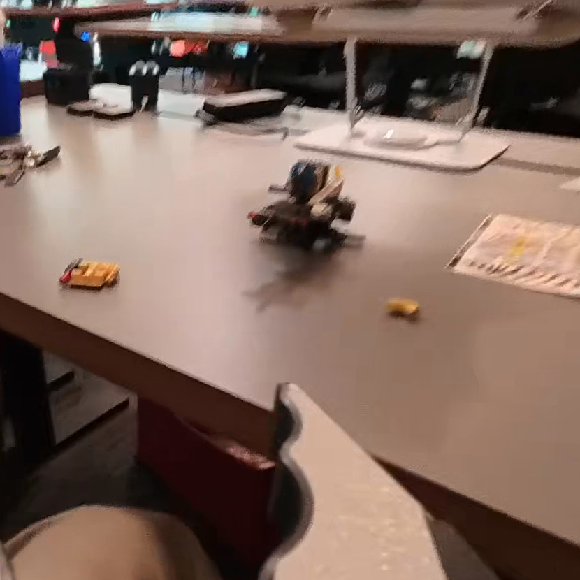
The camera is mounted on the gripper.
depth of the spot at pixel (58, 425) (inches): 48.4
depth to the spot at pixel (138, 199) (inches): 22.9
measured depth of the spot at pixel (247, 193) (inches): 24.4
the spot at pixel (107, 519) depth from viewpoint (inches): 12.4
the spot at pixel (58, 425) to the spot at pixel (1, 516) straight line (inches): 11.4
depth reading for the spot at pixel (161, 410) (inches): 40.9
